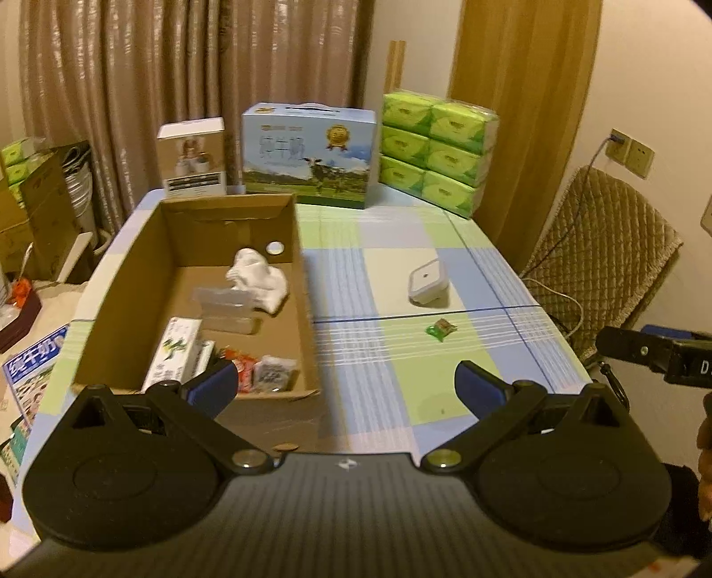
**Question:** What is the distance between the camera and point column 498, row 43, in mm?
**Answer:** 611 mm

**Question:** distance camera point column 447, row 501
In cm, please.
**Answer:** 4.7 cm

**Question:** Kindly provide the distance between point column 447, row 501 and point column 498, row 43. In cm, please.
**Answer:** 92.8 cm

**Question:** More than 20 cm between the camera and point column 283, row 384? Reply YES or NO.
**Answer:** YES

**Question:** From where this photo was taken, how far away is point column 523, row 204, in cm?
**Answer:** 96.8 cm

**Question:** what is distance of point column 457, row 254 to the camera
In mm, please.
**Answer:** 627 mm

